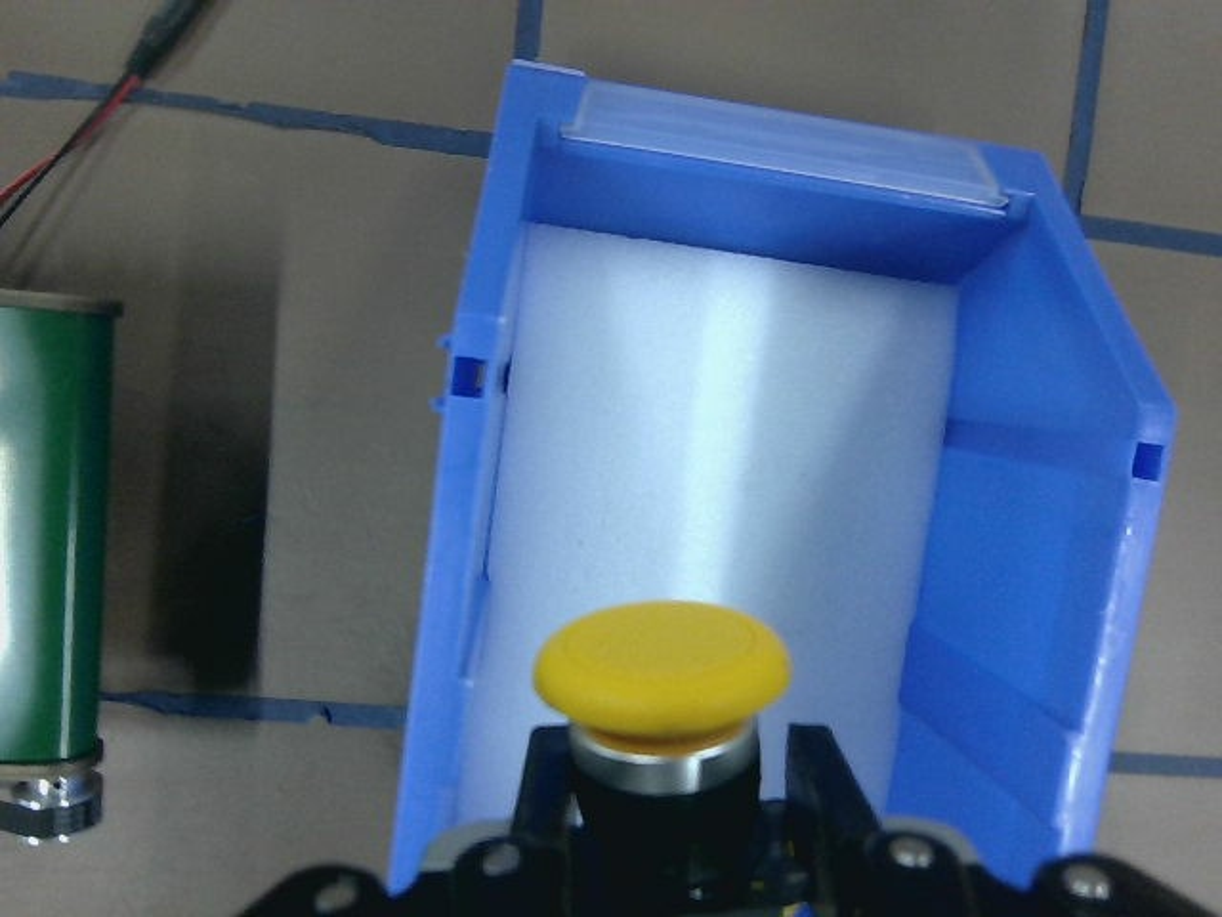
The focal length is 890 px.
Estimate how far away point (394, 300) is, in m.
0.360
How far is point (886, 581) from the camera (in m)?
0.357
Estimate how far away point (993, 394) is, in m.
0.323
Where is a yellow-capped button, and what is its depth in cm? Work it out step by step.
Pixel: (652, 673)
Endpoints: (535, 677), (789, 669)
Size in pixels = √((789 − 535)² + (677 − 669)²) = 254 px
Actual size ≈ 4.2 cm
Depth = focal length × actual size ÷ size in pixels = 890 × 4.2 ÷ 254 = 14.7 cm
